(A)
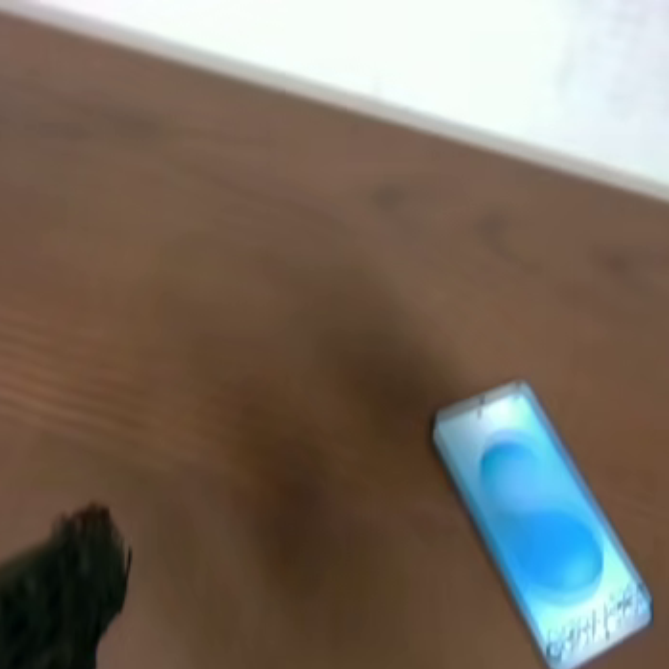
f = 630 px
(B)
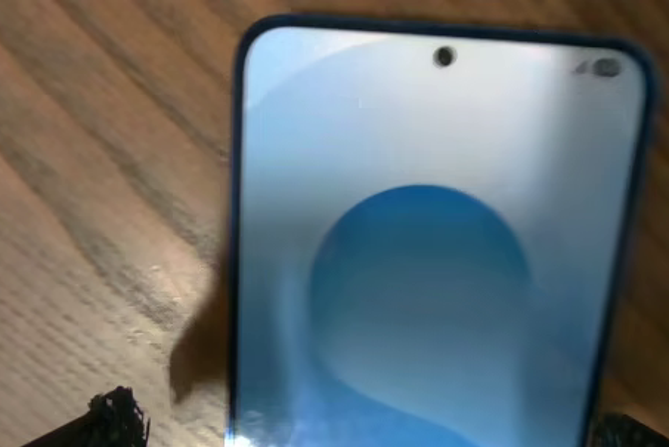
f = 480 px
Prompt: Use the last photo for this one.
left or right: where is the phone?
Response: right

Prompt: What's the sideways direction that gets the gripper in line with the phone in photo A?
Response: right

